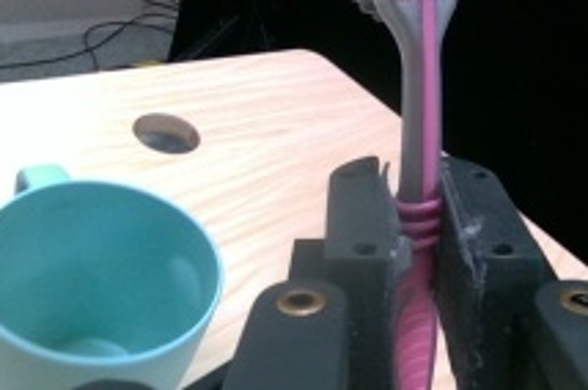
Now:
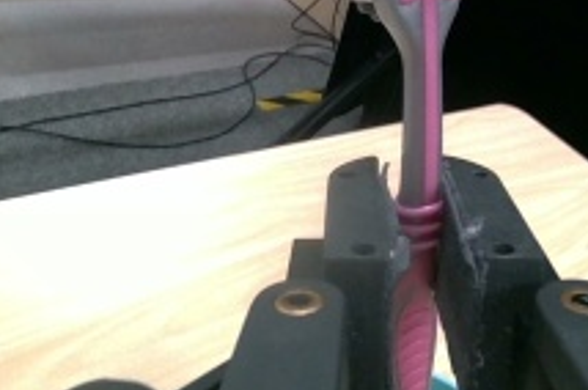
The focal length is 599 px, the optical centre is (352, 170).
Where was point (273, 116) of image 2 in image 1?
hidden
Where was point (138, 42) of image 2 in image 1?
out of view
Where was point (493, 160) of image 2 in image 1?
[284, 92]
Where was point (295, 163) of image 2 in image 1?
[90, 87]
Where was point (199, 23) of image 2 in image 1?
out of view
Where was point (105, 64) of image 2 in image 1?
out of view
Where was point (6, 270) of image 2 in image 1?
out of view
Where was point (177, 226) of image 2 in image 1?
out of view
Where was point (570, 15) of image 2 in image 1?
out of view
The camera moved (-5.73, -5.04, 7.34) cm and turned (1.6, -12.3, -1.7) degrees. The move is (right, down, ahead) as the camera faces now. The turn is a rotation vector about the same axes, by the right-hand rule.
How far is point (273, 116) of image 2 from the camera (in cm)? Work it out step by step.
In image 1: hidden, so can't triangulate
Depth ≈ 173.5 cm
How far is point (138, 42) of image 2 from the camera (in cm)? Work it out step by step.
In image 1: out of view, so can't triangulate
Depth ≈ 179.3 cm
